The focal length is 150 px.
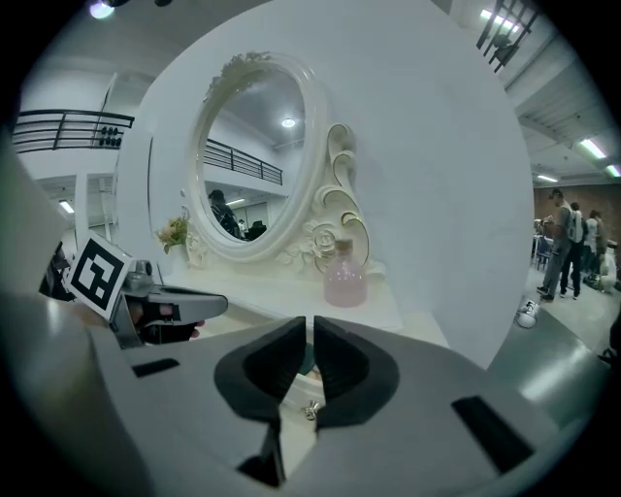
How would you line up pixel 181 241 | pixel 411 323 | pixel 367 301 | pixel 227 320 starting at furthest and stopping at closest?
pixel 181 241
pixel 227 320
pixel 411 323
pixel 367 301

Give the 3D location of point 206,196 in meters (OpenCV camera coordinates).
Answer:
(-0.386, -0.187, 0.462)

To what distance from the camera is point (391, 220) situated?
0.274m

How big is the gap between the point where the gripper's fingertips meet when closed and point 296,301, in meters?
0.155

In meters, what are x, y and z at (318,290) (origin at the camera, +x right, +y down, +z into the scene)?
(0.017, 0.088, 0.285)

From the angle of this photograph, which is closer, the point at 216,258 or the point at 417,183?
the point at 417,183

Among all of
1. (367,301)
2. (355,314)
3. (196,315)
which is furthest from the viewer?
(367,301)

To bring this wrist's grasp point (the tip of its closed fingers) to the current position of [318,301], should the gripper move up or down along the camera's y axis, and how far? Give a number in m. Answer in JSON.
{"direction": "down", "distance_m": 0.043}

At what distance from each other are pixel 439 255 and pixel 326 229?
0.807ft

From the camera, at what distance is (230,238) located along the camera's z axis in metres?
0.431

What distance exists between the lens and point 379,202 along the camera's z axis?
0.275 m

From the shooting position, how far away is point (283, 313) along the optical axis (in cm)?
22.2

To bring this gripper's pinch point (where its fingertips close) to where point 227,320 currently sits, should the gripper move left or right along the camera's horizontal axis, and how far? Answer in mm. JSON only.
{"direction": "left", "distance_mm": 212}

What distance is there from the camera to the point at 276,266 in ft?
1.174

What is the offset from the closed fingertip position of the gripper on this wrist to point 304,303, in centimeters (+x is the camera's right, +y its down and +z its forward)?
(-0.4, 4.6, 13.9)

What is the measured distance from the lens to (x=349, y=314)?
203mm

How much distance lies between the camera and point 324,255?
28.3 cm

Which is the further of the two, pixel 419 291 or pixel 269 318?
pixel 419 291

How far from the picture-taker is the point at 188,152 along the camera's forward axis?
39.4 centimetres

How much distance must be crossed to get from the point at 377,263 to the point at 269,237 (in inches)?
9.63

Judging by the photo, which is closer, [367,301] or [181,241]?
[367,301]

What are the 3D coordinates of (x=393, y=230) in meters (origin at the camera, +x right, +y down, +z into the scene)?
(0.170, -0.033, 0.275)

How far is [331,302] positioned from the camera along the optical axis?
233mm

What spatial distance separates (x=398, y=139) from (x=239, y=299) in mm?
462

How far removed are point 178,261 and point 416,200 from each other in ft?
2.819

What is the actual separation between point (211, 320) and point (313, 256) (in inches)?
13.13

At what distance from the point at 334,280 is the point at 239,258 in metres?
0.279
